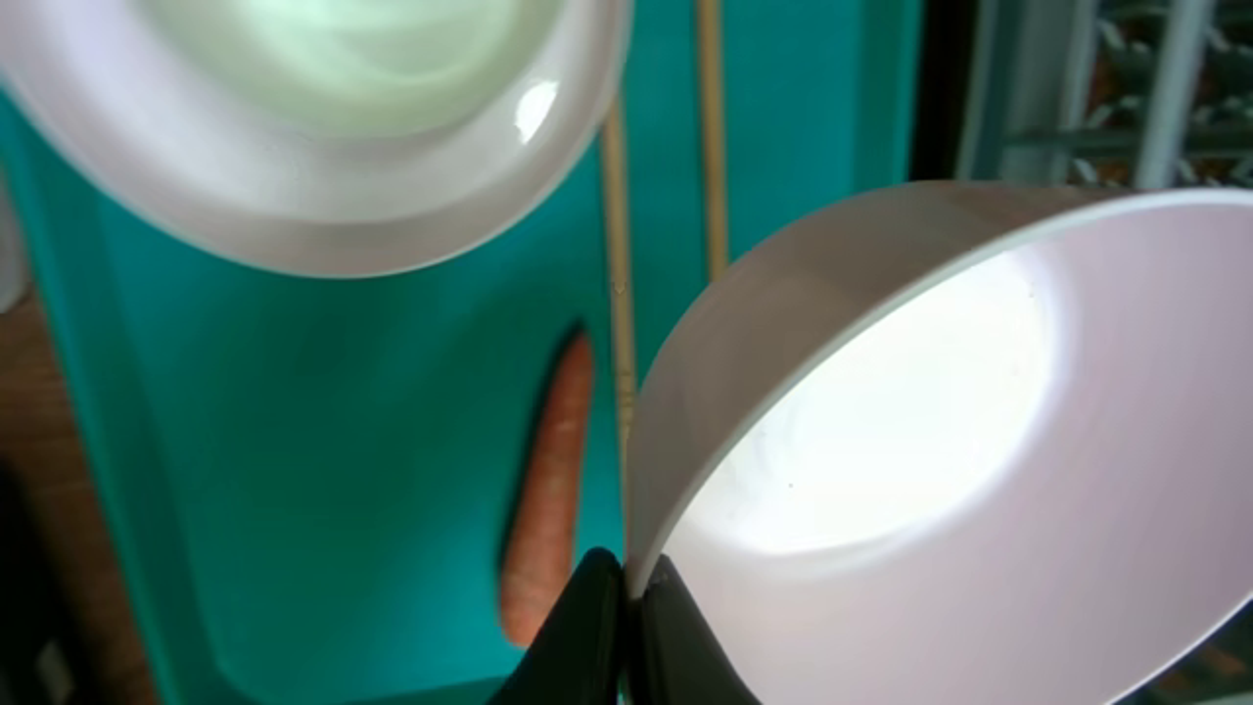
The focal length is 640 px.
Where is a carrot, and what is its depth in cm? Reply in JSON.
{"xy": [541, 537], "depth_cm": 24.8}
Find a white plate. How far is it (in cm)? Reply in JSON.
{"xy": [310, 206], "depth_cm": 21.6}
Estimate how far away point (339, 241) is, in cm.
21.5
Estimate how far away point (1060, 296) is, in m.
0.117
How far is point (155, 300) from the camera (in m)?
0.218
